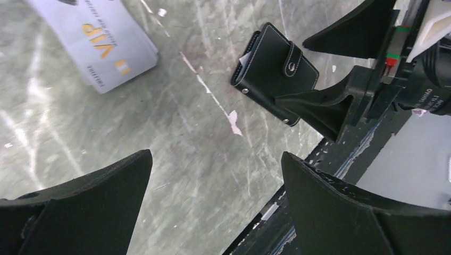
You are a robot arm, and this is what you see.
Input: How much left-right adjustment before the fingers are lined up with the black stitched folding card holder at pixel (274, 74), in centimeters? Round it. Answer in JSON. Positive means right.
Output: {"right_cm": 6}
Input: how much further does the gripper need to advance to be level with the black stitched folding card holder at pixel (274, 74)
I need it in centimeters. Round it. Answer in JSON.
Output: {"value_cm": 13}
